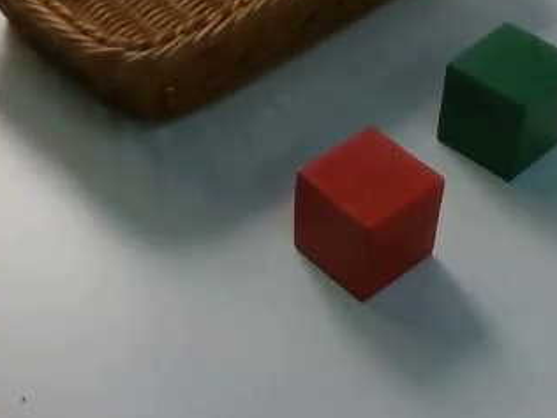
How far does the red cube near (369, 210) lie from the point of view of this shot?
Approximately 47 cm
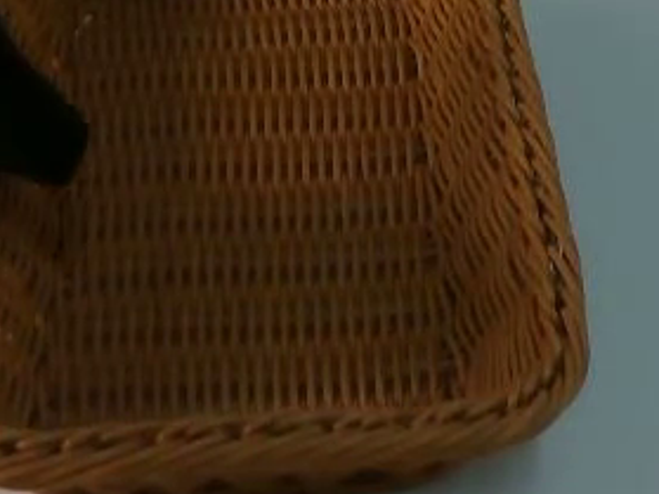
How far does the basket near (263, 178) lie from the point of view of this shot?
Approximately 53 cm
